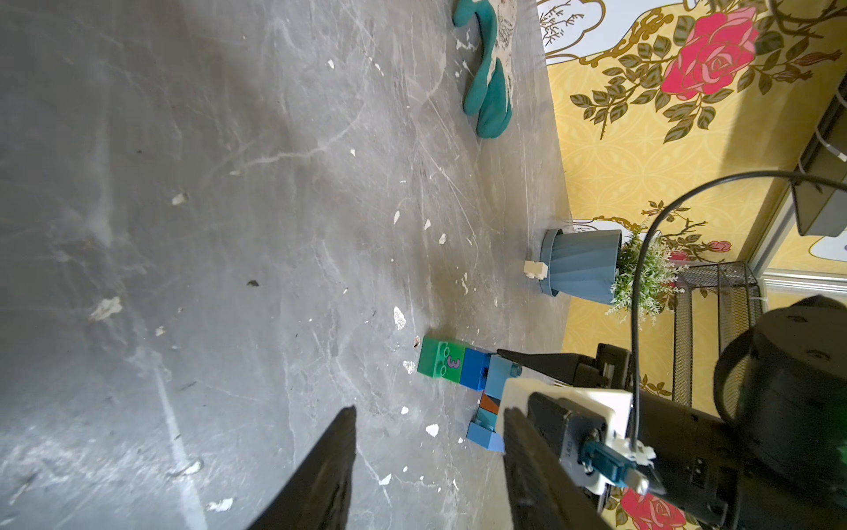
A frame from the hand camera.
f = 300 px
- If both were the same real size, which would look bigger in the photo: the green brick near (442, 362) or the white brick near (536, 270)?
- The green brick.
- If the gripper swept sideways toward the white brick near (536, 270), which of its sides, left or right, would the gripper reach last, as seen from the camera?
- Right.
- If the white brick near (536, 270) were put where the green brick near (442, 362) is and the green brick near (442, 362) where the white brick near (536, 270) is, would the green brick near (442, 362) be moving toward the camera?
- No.
